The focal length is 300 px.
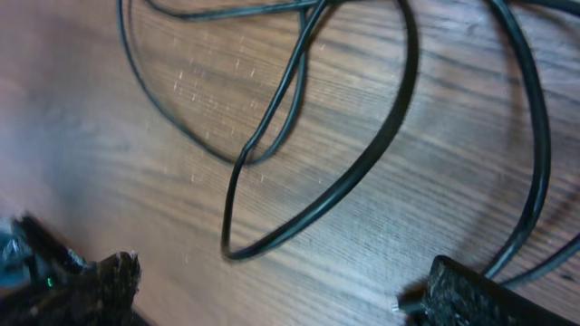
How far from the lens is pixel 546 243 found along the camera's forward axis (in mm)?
129

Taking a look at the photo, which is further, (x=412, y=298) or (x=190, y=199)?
(x=190, y=199)

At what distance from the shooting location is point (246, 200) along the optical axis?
21.2 cm

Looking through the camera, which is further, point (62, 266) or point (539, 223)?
point (62, 266)

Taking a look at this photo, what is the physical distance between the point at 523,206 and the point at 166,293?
30.5 cm

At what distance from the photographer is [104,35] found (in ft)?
0.820

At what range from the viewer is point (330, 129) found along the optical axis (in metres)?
0.168

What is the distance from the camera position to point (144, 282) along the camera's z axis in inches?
12.27

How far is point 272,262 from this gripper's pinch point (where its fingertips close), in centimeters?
12.5

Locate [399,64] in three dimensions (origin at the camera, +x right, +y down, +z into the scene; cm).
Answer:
(5.4, -4.7, 14.2)

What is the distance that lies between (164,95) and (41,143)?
0.249 meters

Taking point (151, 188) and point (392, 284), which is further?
point (151, 188)

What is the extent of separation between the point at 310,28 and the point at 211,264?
0.654 ft

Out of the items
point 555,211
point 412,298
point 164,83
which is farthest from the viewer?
point 164,83

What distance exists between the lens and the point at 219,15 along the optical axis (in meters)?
0.187

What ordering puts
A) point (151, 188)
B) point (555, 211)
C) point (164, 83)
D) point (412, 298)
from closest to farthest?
point (555, 211) < point (412, 298) < point (164, 83) < point (151, 188)

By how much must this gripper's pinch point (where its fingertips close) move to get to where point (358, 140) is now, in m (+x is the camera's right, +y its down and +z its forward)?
(0.039, -0.046, 0.066)

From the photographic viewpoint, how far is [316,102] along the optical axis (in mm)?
168

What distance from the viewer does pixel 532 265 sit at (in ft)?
0.439

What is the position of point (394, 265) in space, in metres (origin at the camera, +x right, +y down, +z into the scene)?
(0.061, 0.060, 0.167)

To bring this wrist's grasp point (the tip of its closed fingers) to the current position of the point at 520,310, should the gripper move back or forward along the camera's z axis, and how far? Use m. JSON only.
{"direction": "back", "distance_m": 0.034}

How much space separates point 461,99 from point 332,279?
0.130 m

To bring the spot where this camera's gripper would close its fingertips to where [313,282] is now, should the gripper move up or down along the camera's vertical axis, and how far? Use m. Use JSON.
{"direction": "down", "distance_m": 0.047}

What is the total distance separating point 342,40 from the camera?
153 millimetres

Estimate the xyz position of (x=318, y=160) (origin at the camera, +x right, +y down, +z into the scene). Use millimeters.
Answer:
(19, 0, 176)

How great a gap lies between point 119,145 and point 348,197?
224 millimetres

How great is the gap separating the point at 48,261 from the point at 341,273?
15.24 inches
